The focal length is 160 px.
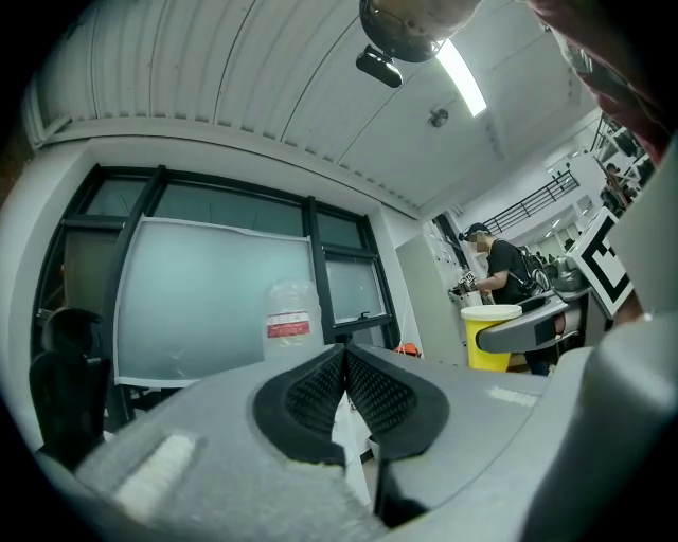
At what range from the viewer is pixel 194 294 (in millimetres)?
910

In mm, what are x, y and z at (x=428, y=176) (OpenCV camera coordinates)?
(1414, -1475, 2166)

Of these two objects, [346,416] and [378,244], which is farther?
[378,244]

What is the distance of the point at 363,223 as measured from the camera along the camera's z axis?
8.003ft

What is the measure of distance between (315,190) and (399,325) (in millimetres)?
1934

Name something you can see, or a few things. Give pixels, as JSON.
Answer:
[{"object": "ceiling strip light", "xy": [461, 75]}]

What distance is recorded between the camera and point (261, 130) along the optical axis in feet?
4.008

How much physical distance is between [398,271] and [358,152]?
1551 mm

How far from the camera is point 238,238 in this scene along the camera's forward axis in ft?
4.169

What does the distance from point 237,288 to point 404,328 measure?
5.566ft

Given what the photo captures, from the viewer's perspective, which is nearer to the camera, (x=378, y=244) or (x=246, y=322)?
(x=246, y=322)

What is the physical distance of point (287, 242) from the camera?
5.097 feet

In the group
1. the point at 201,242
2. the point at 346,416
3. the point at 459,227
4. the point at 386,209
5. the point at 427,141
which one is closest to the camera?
the point at 346,416

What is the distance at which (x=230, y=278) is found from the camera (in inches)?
43.87

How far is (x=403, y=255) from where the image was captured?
6.084 feet

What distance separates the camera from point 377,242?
7.260 feet

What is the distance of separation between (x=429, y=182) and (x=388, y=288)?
1.953 m

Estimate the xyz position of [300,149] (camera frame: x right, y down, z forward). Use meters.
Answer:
(-0.453, -1.347, 1.545)
